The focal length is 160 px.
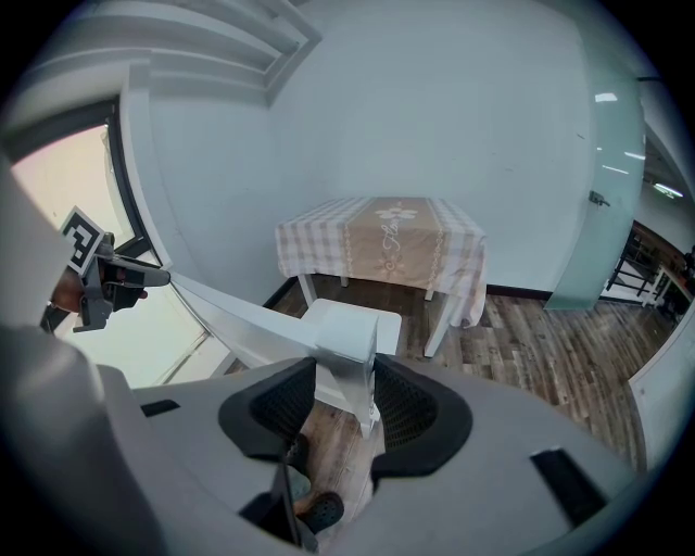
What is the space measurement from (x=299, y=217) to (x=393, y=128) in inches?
32.64

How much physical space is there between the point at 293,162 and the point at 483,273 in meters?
1.412

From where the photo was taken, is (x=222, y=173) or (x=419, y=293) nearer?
(x=222, y=173)

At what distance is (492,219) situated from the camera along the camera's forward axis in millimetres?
865

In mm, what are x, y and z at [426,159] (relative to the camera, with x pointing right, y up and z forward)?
(498, 730, 843)

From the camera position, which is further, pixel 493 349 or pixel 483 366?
pixel 493 349

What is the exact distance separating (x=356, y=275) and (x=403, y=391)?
0.597 m

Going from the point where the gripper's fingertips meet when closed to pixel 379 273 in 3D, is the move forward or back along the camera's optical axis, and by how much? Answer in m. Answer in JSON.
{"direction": "forward", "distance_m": 0.516}

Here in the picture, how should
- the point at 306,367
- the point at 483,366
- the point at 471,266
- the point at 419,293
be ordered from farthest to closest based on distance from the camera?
the point at 419,293, the point at 483,366, the point at 471,266, the point at 306,367

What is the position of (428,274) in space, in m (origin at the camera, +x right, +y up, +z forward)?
(0.290, 0.005, 0.547)

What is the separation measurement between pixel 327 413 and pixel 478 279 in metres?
0.876

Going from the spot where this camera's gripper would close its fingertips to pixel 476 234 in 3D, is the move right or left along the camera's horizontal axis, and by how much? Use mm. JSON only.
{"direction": "right", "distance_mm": 402}

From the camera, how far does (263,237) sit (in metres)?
1.151

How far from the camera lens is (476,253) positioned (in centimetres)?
44.2

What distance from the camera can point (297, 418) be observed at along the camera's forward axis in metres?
0.080

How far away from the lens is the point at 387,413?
0.286 feet

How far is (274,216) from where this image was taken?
1214 mm

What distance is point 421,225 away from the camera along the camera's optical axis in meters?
0.496

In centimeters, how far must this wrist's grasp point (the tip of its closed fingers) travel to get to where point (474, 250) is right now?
54.5

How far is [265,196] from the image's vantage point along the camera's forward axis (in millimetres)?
1098

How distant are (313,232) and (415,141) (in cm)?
88.2

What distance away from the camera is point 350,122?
2.792 ft

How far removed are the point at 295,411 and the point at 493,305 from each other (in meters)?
1.572

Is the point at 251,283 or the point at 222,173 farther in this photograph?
the point at 251,283

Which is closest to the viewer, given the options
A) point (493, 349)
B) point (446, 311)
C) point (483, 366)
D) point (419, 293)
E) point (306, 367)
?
point (306, 367)

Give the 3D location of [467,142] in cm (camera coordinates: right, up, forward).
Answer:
(73.3, 80.6, 69.6)

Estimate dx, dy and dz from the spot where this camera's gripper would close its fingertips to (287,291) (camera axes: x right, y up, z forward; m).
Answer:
(-0.551, -0.098, 1.384)
